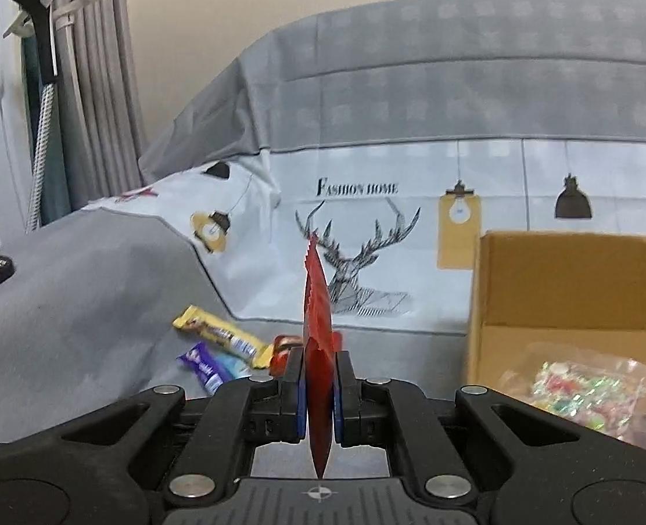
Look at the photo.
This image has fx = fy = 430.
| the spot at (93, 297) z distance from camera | 37.6 centimetres |
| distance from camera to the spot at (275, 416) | 9.0 centimetres |
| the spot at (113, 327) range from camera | 39.6 centimetres |
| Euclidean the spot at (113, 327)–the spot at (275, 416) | 36.6 centimetres |
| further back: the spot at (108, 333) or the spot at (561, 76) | The spot at (561, 76) |
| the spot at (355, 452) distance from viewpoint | 32.6 centimetres |
